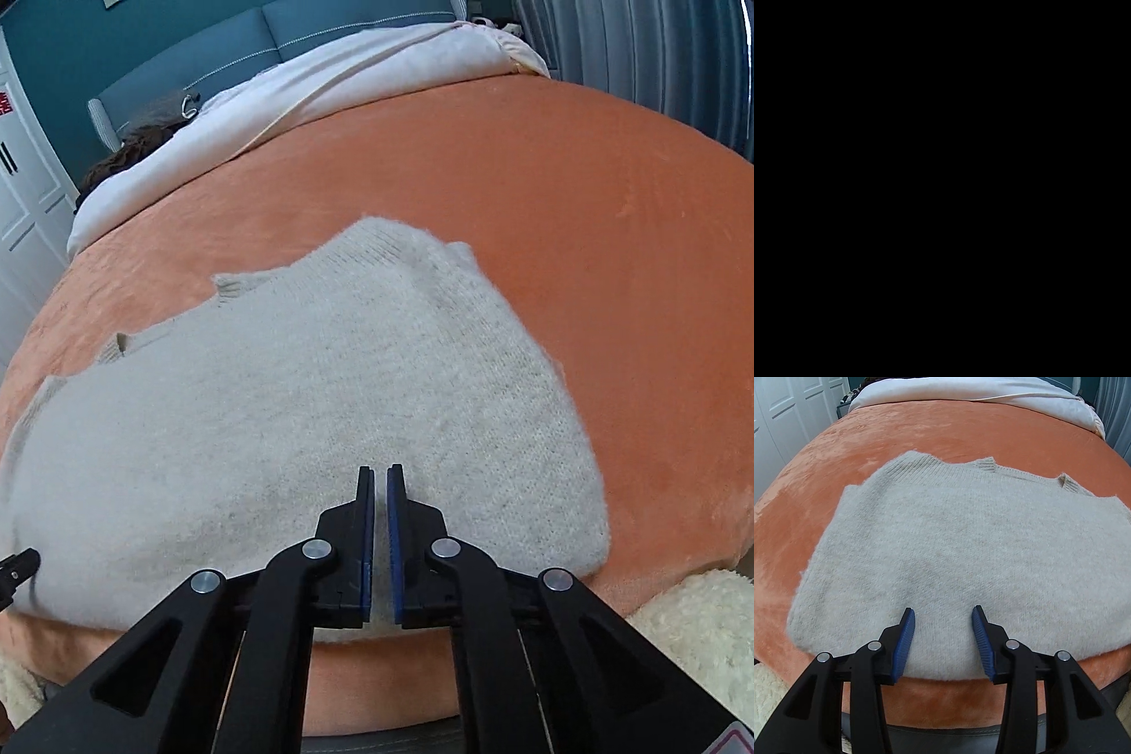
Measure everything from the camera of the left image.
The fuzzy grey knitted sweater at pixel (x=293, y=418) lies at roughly 16.1 cm from the camera.
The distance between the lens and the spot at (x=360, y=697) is 10.8 cm.
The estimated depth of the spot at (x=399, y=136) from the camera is 50.6 cm.
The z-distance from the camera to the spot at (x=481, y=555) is 7.4 cm.
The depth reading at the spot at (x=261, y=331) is 20.8 cm.
